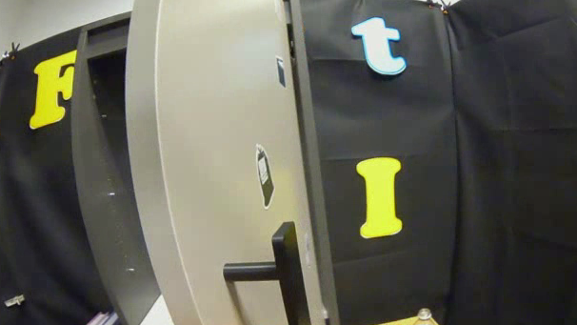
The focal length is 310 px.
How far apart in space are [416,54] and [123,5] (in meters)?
1.163

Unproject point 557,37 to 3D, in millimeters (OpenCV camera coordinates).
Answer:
(685, -427, 531)

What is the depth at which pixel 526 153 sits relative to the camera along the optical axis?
2.322 ft

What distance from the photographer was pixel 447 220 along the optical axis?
1003 mm

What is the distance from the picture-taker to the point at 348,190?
1002 millimetres

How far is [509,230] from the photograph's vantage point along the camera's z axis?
76.2 centimetres

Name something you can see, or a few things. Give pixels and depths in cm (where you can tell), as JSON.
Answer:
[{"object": "small clear bottle", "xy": [423, 320]}, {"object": "black bar handle", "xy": [293, 303]}, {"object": "pale shelf", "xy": [157, 320], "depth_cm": 46.1}, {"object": "shoe cabinet", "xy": [97, 160], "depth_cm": 48.8}]

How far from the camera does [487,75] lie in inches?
32.75

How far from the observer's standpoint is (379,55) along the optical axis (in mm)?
1011

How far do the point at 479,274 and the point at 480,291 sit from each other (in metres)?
0.076

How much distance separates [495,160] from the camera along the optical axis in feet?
2.735

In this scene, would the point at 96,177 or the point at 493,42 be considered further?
the point at 493,42

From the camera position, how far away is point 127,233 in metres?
0.542

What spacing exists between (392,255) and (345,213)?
255 mm

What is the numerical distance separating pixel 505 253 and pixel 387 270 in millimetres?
425

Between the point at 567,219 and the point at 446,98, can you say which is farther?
the point at 446,98

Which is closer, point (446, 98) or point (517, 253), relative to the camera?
point (517, 253)

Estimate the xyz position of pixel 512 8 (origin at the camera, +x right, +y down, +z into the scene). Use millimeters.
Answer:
(650, -587, 659)
